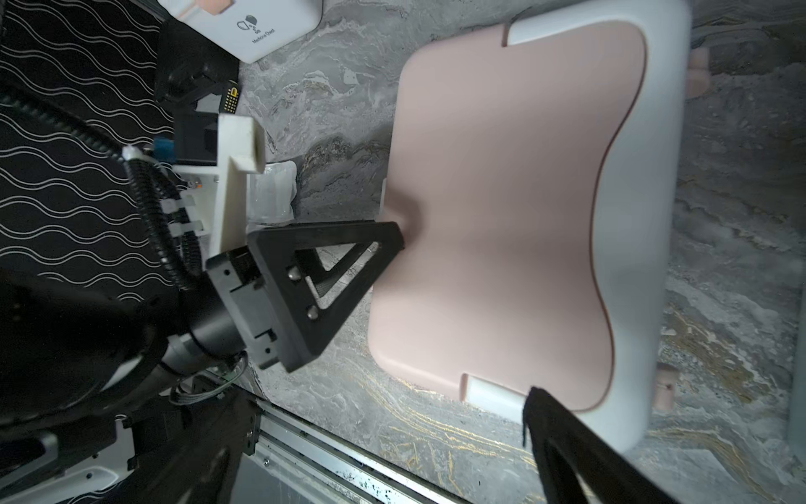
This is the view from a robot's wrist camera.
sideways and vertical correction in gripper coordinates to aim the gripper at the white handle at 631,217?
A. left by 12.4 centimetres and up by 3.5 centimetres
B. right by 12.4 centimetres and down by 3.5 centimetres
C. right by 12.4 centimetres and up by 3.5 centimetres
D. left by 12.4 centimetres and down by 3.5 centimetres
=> C.
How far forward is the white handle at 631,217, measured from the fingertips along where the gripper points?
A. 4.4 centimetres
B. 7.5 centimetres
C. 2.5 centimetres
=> B.
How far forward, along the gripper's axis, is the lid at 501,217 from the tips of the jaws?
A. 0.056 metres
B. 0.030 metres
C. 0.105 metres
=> C.
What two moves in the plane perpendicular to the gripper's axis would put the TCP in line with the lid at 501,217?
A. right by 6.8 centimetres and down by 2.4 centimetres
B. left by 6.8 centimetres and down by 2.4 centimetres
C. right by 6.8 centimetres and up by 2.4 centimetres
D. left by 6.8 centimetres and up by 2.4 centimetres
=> C.
